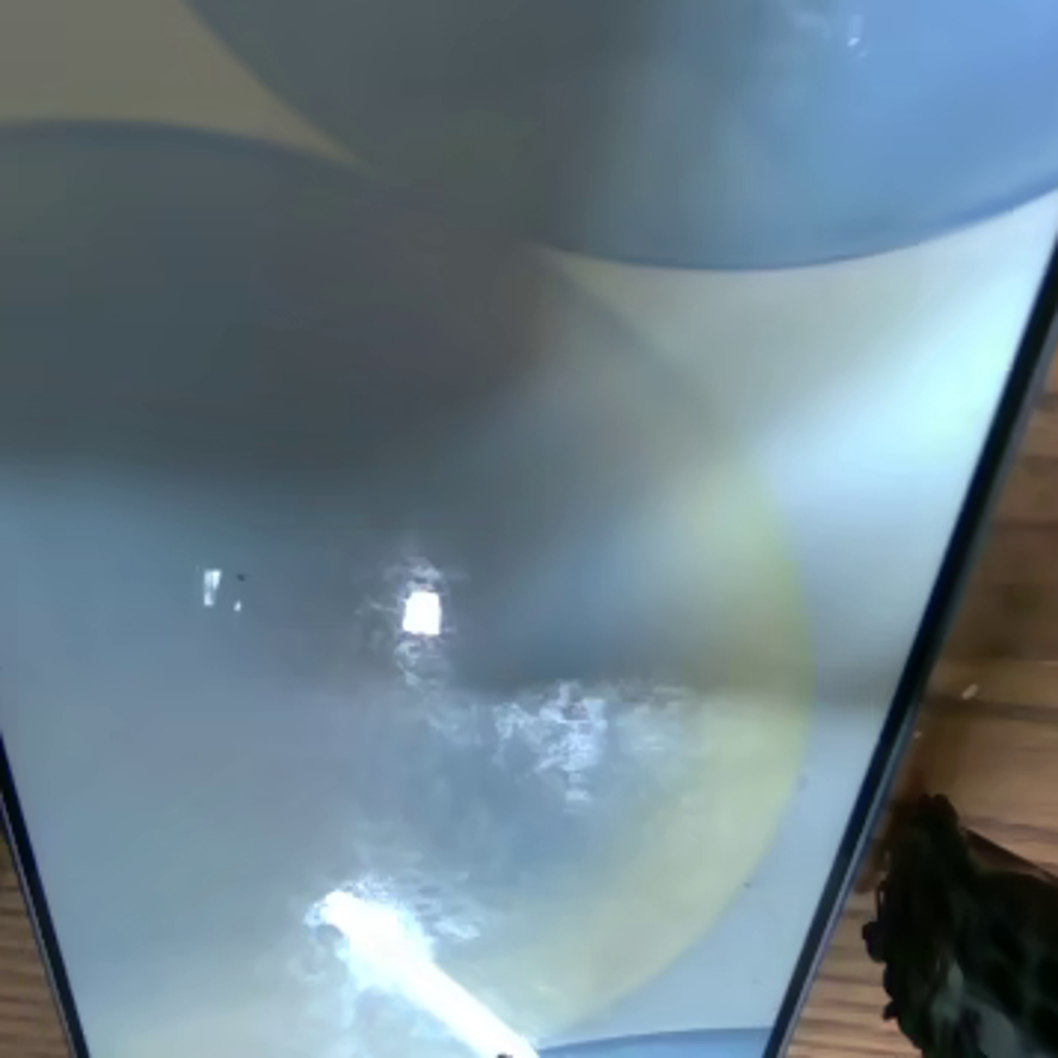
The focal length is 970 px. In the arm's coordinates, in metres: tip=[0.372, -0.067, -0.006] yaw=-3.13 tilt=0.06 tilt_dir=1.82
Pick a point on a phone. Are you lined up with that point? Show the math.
Phone: at (460, 327)
Spot straight below the gripper: (436, 867)
Gap right in the picture ≈ 0.002 m
Gap up in the picture ≈ 0.057 m
Picture right, in the arm's axes = (cos(yaw), sin(yaw)) = (cos(-3.13), sin(-3.13)) = (-1.000, -0.012)
Picture up, in the arm's axes = (-sin(yaw), cos(yaw)) = (0.012, -1.000)
Move = gap right * picture right + gap up * picture up = 0.002 * (-1.000, -0.012) + 0.057 * (0.012, -1.000) = (-0.001, -0.057) m
Goal = tip + move = (0.372, -0.067) + (-0.001, -0.057) = (0.371, -0.124) m
Length of the move = sqrt((-0.001)^2 + (-0.057)^2) = 0.057 m
Lined up (within 0.02 m)? 0.057 >= 0.02, so no
